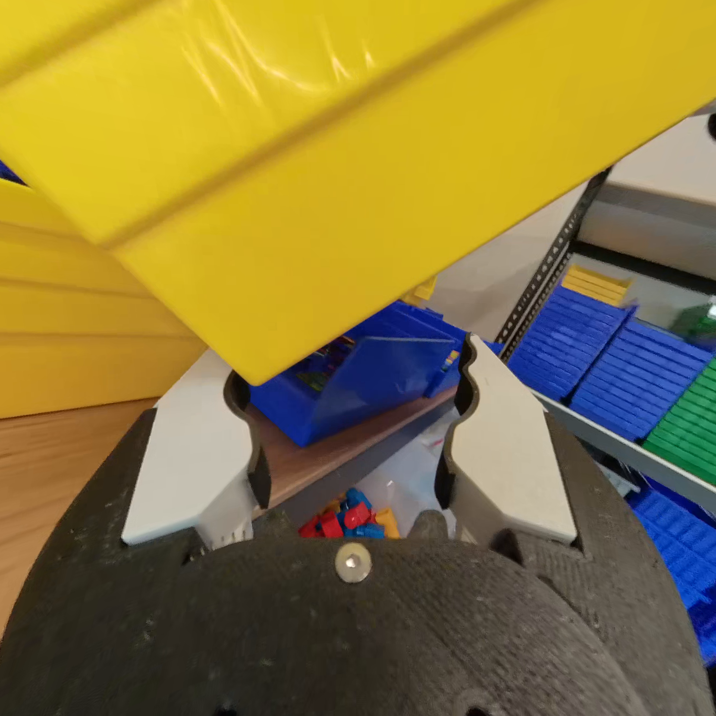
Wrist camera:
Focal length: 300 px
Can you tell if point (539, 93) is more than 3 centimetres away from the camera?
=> yep
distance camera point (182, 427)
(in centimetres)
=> 8.0
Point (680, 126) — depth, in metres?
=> 1.220
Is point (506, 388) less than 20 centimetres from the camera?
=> yep
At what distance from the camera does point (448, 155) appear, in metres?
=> 0.076
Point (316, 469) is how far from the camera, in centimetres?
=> 21.9
